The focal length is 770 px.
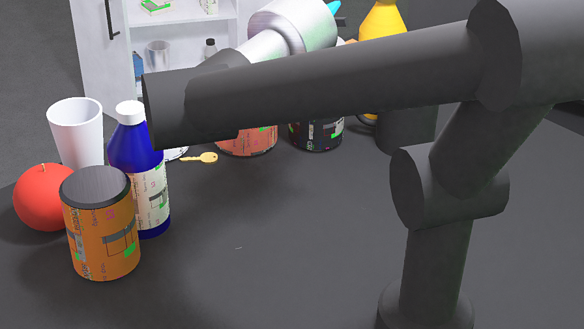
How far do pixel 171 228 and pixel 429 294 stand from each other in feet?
1.10

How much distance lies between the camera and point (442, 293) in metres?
0.73

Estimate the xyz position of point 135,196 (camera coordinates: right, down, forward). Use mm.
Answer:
(-175, 36, 864)

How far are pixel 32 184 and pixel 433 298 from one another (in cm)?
46.0

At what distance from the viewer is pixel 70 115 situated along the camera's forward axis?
0.98 metres

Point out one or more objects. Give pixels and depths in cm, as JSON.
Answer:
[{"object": "bottle", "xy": [141, 169], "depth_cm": 84.4}, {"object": "cup", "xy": [79, 137], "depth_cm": 93.1}, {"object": "key", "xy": [203, 158], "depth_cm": 102.8}, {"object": "can", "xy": [100, 222], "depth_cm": 79.2}]

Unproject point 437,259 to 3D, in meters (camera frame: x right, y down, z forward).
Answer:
(0.132, 0.086, 0.702)

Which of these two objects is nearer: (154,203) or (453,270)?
(453,270)

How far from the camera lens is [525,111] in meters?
0.53

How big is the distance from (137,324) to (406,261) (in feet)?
0.94

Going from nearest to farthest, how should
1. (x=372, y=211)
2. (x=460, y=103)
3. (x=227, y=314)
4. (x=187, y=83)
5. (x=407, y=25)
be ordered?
1. (x=460, y=103)
2. (x=187, y=83)
3. (x=227, y=314)
4. (x=372, y=211)
5. (x=407, y=25)

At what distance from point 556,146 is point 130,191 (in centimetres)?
59.9

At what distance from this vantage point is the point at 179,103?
70.3 centimetres

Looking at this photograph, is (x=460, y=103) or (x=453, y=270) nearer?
(x=460, y=103)

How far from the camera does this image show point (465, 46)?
0.52 meters

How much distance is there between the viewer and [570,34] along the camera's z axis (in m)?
0.47

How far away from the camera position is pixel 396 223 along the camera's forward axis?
0.93 meters

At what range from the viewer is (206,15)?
2.48m
